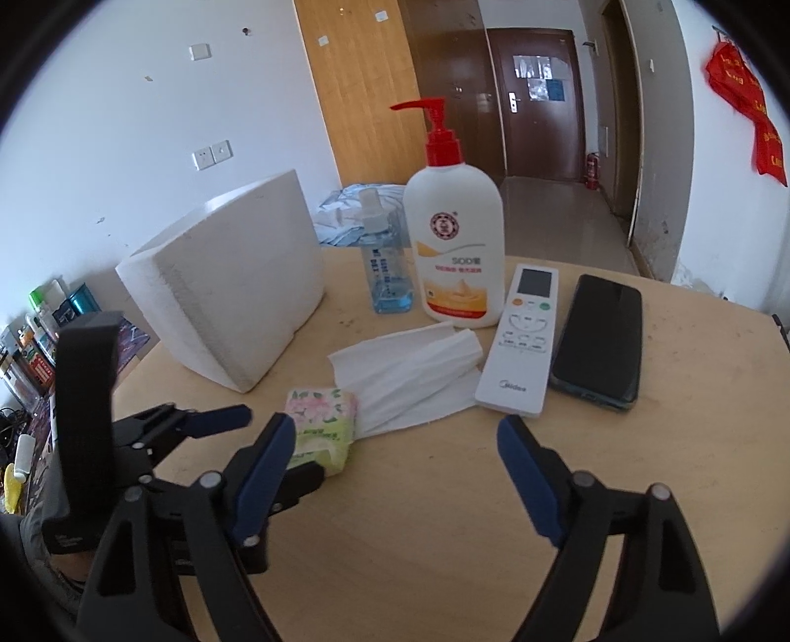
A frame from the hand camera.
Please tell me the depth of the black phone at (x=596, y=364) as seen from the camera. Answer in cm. The depth is 19.9 cm.
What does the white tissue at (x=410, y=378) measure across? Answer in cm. The white tissue at (x=410, y=378): about 10.2 cm.
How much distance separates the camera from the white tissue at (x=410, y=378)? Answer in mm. About 225 mm.
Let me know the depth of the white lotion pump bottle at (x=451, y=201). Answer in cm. 19.9 cm from the camera.
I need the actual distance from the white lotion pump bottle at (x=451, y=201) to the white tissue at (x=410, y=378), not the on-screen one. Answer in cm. It's about 13.3 cm.
